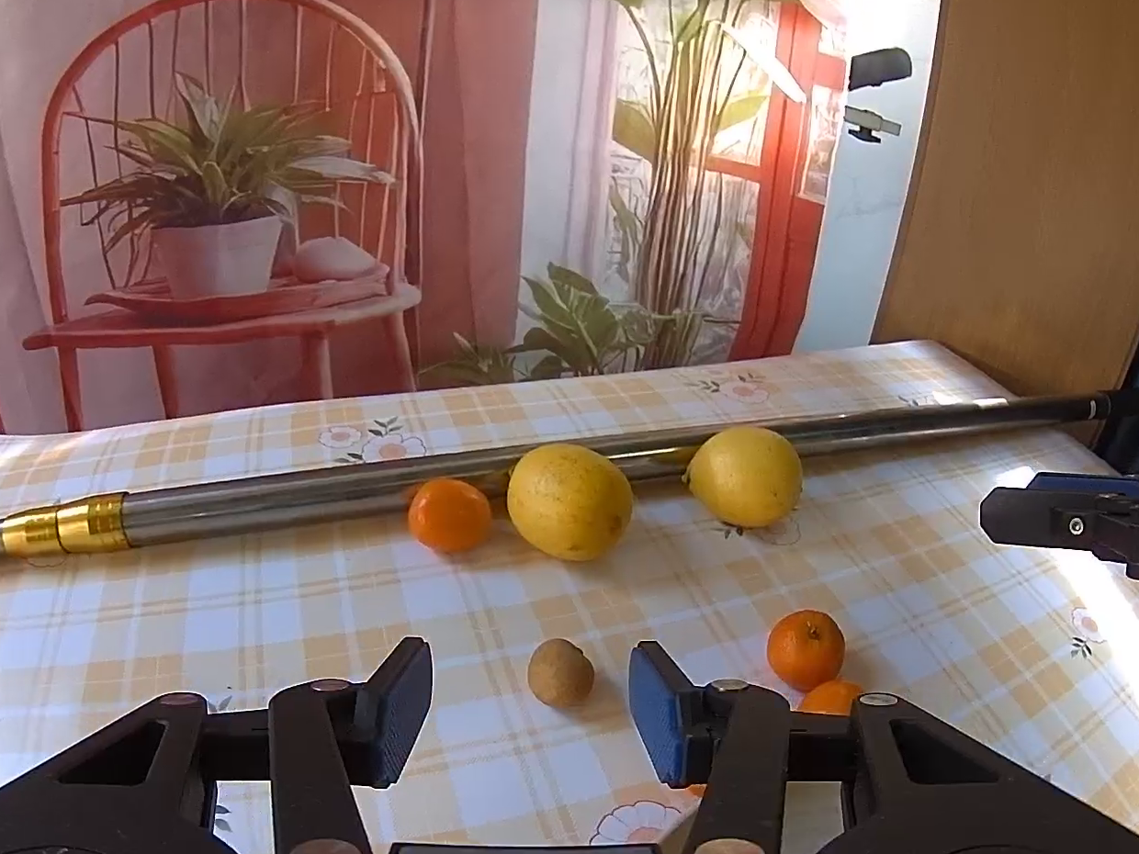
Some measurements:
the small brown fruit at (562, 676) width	3 cm
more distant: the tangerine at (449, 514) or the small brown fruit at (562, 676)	The tangerine
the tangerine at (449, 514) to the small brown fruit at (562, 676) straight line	10 cm
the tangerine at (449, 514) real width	4 cm
